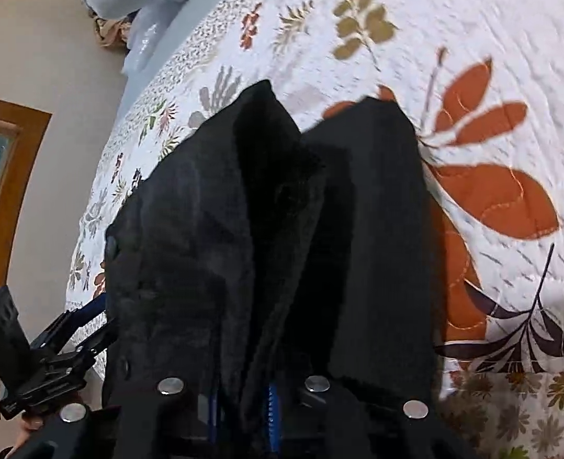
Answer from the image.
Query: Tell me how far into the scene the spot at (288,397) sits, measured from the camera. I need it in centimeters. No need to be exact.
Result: ~8 centimeters.
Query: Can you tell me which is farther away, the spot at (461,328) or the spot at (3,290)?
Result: The spot at (3,290).
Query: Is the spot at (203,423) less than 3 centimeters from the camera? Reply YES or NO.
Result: NO.
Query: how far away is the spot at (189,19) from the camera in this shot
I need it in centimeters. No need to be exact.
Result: ~71 centimeters.
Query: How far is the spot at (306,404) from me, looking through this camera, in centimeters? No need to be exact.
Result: ~8 centimeters.
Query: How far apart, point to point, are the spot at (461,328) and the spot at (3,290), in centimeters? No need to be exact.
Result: ~38 centimeters.
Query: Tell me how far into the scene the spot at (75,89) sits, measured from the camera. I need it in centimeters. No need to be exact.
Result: ~152 centimeters.
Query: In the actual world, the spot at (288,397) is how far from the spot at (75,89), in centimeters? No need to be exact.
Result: ~210 centimeters.
